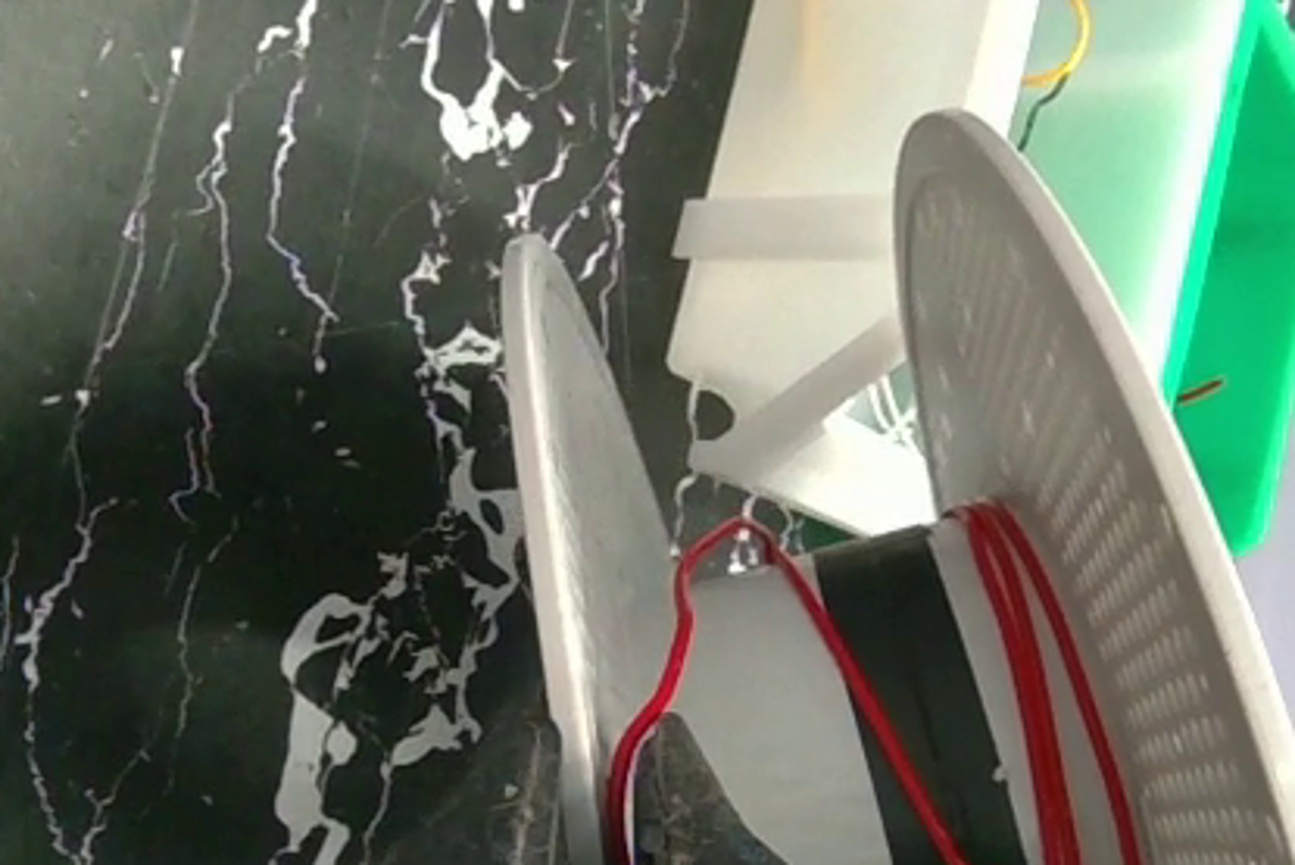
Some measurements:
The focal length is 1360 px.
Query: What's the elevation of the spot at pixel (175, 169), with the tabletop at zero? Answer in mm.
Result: 0
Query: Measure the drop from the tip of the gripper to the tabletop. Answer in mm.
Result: 121
